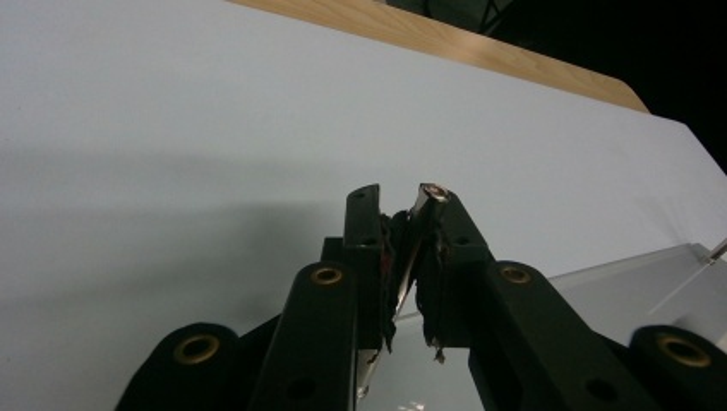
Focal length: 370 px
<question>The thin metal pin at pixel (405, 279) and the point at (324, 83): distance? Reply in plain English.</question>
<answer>About 12.1 cm, straight-line.</answer>
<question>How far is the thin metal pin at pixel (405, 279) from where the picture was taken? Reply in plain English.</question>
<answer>That's 9.4 cm.</answer>
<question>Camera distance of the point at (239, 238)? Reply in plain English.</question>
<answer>Roughly 12.3 cm.</answer>
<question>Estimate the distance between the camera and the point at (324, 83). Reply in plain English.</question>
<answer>18.1 cm or so.</answer>
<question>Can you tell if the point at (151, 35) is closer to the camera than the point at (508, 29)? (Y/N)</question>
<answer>Y</answer>
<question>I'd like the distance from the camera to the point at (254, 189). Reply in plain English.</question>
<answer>Its depth is about 13.4 cm.</answer>
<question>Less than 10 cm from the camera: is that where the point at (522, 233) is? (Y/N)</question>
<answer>N</answer>
